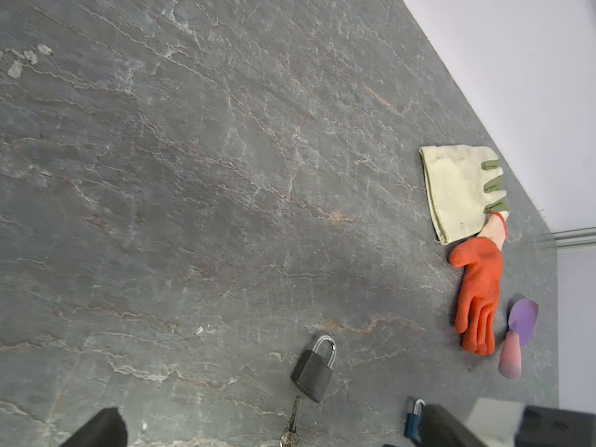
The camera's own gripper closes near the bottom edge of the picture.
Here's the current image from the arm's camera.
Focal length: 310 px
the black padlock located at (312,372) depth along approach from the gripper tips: 12.8 cm.
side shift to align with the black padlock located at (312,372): Right: 4.3 cm.
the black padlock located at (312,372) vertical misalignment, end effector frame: Down: 11.5 cm.
